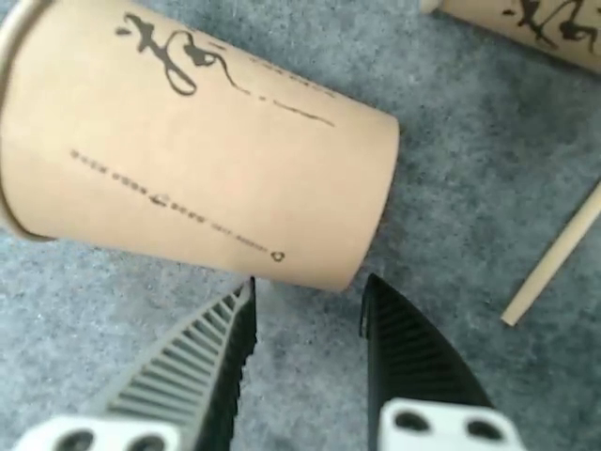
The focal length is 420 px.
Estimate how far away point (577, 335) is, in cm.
14.6
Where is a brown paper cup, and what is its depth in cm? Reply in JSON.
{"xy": [155, 140], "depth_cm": 9.3}
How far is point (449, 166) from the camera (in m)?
0.149
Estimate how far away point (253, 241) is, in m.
0.102
